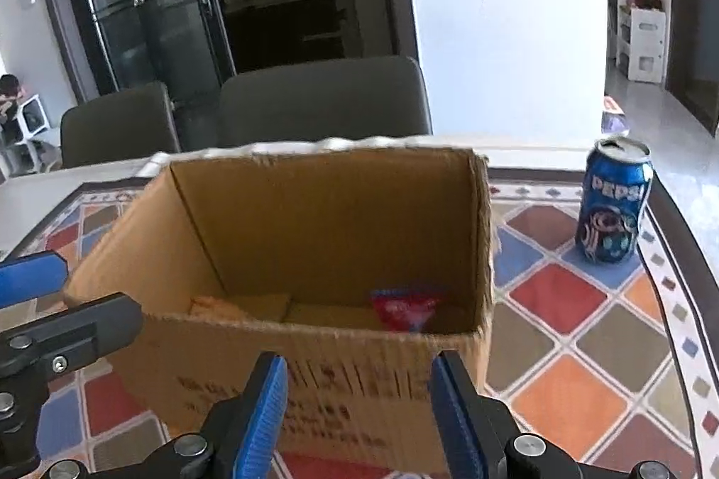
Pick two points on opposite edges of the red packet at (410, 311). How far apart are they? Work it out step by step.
Actual size ≈ 4.5 cm
Edge pixels: (372, 308), (434, 314)
Apparent size = √((434 - 372)² + (314 - 308)²) = 62 px
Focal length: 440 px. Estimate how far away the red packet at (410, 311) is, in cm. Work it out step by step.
Distance = focal length · actual size / apparent size = 440 · 4.5 / 62 = 31.9 cm
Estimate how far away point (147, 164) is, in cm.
73.8
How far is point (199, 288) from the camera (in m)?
0.355
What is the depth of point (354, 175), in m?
0.284
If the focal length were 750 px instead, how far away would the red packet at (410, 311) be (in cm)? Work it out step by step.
Distance = focal length · actual size / apparent size = 750 · 4.5 / 62 = 54.4 cm
